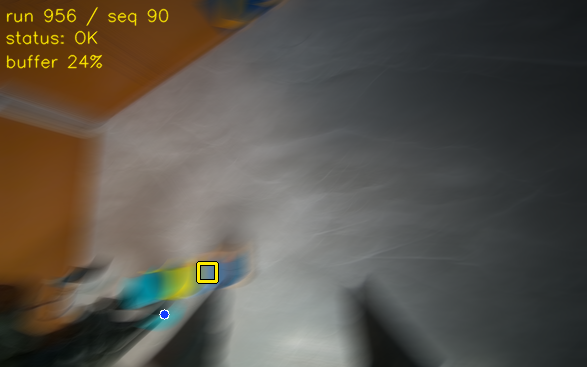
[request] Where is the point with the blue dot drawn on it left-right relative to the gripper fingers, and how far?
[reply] Left by 219 millimeters.
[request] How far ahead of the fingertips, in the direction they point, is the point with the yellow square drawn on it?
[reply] 120 millimeters.
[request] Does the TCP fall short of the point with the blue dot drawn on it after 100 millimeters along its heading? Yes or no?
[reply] Yes.
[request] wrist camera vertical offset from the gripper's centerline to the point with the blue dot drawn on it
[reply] Down by 286 millimeters.
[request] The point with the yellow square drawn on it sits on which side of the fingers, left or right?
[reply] Left.
